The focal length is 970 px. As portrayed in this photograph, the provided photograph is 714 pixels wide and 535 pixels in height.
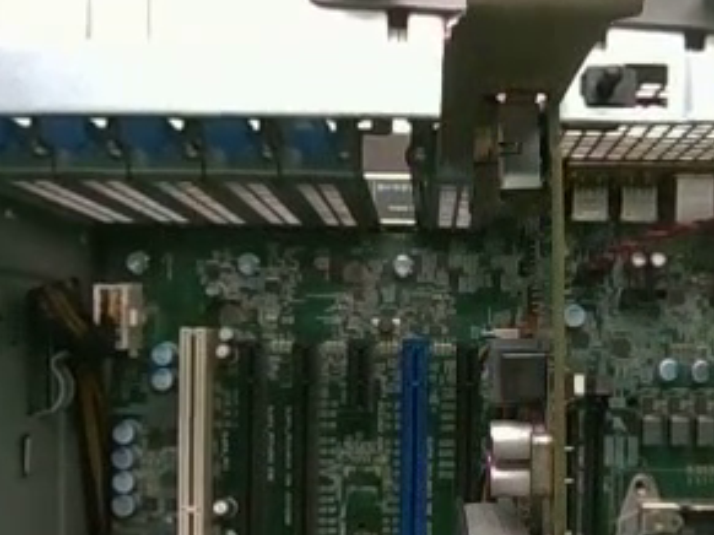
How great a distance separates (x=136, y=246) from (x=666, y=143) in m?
0.197

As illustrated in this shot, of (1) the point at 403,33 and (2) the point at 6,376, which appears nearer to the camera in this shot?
(2) the point at 6,376

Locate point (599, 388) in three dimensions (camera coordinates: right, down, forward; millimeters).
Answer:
(91, 45, 353)

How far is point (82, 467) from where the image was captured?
0.360 metres

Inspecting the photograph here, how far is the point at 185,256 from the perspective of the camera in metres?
0.375

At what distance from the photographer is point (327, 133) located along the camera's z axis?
0.257 meters

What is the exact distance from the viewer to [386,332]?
36.6 cm

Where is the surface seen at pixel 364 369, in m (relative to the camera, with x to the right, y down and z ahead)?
(0.003, 0.039, 0.364)

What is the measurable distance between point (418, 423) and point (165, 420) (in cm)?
9.5

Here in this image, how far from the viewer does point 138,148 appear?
0.865 feet

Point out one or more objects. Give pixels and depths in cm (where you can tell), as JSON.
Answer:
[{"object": "gpu", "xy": [545, 501]}, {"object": "motherboard", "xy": [702, 379], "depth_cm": 35.1}]

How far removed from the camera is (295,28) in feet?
1.316

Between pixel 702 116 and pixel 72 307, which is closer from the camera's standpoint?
pixel 702 116

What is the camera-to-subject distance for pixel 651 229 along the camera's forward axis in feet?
1.163

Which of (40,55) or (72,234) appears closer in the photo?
(40,55)

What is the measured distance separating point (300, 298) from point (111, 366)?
76mm

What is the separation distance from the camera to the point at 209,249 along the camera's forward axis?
1.230 ft

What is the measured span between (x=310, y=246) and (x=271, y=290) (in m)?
0.022
